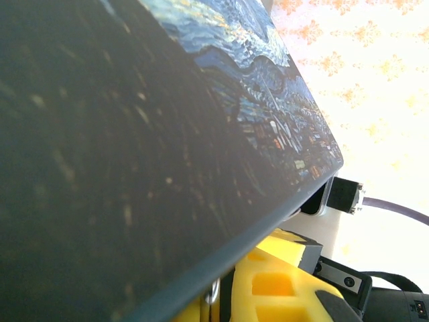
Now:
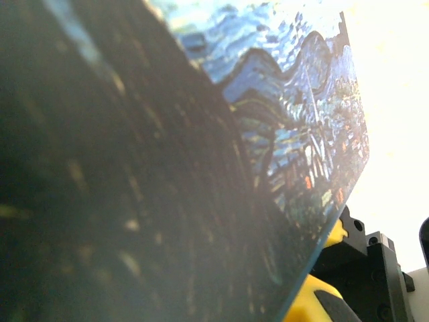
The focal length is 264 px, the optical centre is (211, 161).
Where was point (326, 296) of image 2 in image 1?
on the gripper
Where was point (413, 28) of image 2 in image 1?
[337, 112]
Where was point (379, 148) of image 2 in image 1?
hidden
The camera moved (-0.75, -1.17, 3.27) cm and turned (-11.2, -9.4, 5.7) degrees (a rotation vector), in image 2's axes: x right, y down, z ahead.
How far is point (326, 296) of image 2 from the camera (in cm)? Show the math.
Match in image 1: it moves with the camera, so can't triangulate
Estimated depth ≈ 6.0 cm
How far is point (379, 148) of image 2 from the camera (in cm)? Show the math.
Match in image 1: hidden, so can't triangulate
Estimated depth ≈ 55.2 cm
